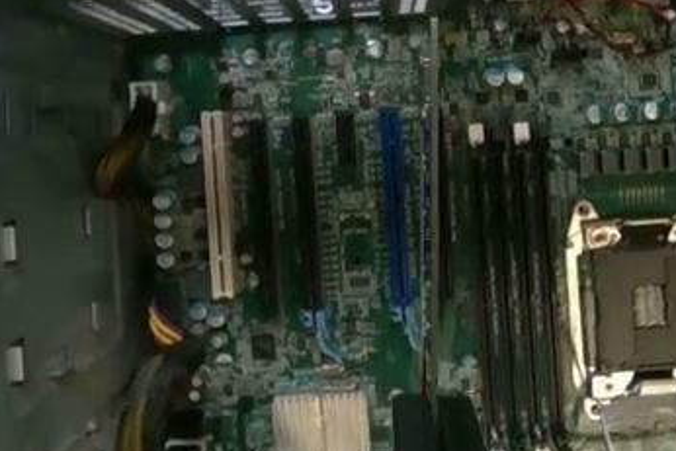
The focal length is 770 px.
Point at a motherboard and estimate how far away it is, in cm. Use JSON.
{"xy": [536, 202], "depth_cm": 36.2}
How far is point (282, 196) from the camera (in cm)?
36.7
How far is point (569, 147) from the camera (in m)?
0.365
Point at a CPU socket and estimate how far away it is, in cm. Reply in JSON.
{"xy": [639, 274], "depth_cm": 36.2}
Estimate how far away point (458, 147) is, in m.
0.365
